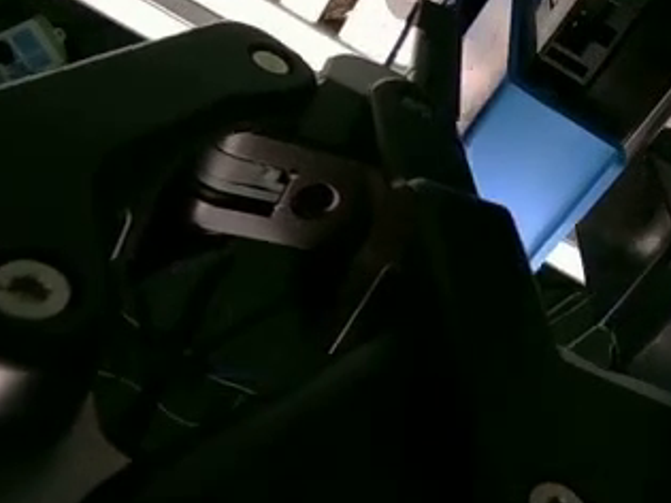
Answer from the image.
How far is the spot at pixel [450, 184] from me, looking through this camera (centimetres)?
9.9 cm
How far is the spot at pixel [599, 333] from me, looking through this camera (centimetres)?
12.1 cm
How far is the spot at pixel [5, 241] from me, looking through this camera (centimetres)?
7.2 cm
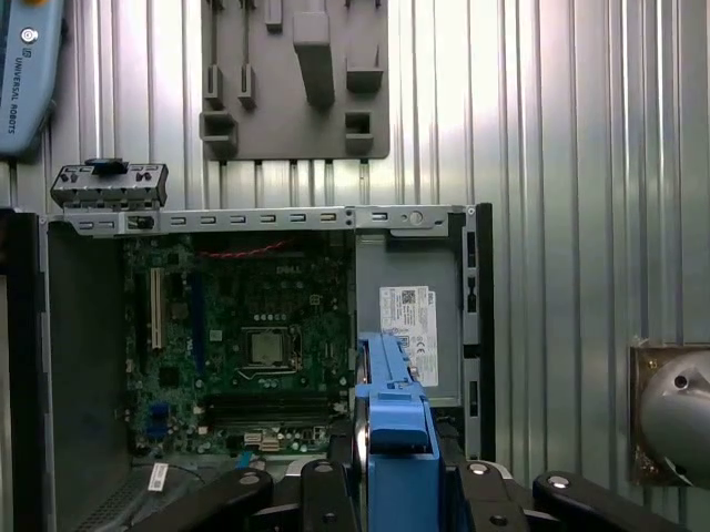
How far is the spot at pixel [534, 54] from me, looking through this camera (centimetres)?
49.5 cm
How far is the spot at pixel [229, 246] from me, looking through this camera (centimetres)?
47.2 cm
How far is the spot at pixel [620, 333] from me, looking through this camera (centimetres)?
49.4 cm
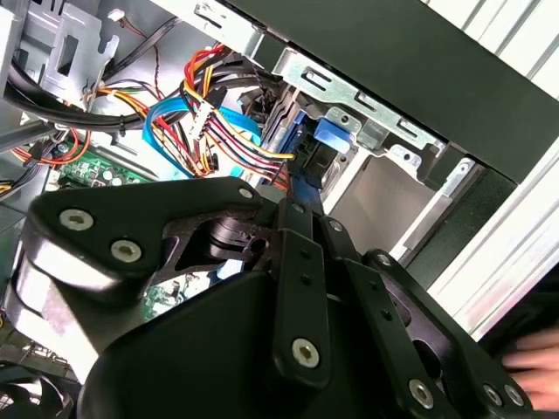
How far is the spot at pixel [313, 208] from me, looking through this camera (centimetres)?
13.6 cm
How far is the spot at pixel [519, 399] from me, looking through this camera (centimetres)?
8.2 cm
How far is the spot at pixel [462, 315] from me, looking through this camera (centimetres)?
41.6 cm
